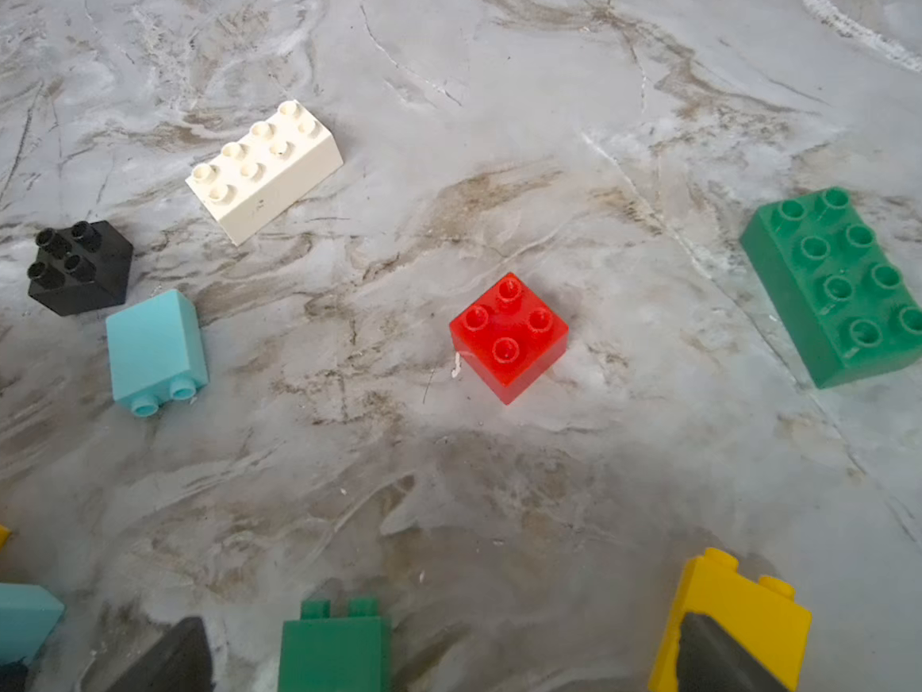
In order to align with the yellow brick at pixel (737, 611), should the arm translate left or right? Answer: Right
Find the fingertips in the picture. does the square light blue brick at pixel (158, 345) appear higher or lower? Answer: Higher
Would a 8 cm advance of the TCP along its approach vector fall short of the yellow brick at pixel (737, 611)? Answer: No
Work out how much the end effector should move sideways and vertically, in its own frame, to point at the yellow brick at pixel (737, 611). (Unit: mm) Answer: Right 82 mm, then down 45 mm
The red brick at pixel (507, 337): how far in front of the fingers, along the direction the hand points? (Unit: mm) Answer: Approximately 111 mm
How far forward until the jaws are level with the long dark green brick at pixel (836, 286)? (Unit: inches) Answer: Approximately 4.3 in
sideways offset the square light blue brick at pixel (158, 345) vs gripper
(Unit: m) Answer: Left 0.118 m
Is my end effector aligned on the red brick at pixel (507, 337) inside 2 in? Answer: Yes
